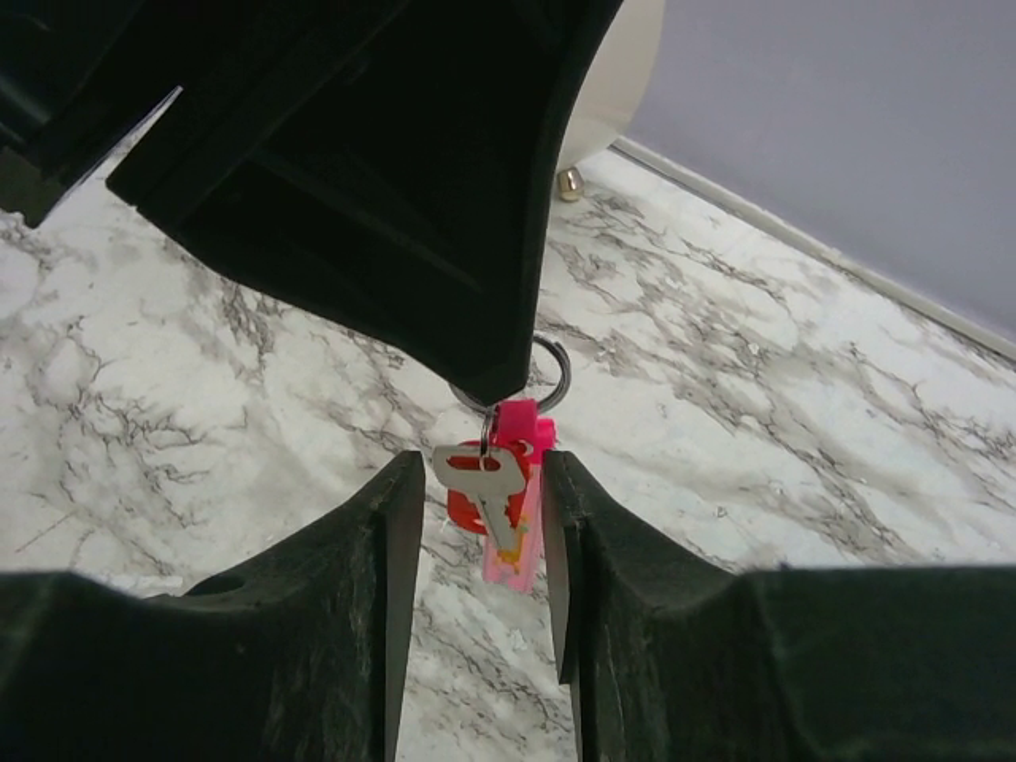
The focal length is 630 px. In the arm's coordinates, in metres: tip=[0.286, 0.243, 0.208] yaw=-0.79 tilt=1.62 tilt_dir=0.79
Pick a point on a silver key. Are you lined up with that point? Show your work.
Silver key: pixel (488, 491)
Spot straight below the gripper: (482, 460)
Offset right in the picture ≈ 0.003 m
Offset up in the picture ≈ 0.009 m (measured parallel to the ground, though from here the point appears below the landing spot)
Picture right, in the arm's axes = (cos(yaw), sin(yaw)) = (cos(-0.79), sin(-0.79)) = (0.704, -0.710)
Picture up, in the arm's axes = (-sin(yaw), cos(yaw)) = (0.710, 0.704)
Move = offset right × picture right + offset up × picture up = 0.003 × (0.704, -0.710) + 0.009 × (0.710, 0.704) = (0.009, 0.004) m
Goal = tip + move = (0.286, 0.243) + (0.009, 0.004) = (0.295, 0.247) m
Distance to move = √(0.009² + 0.004²) = 0.010 m
Lined up (within 0.02 m)? 0.010 < 0.02, so yes
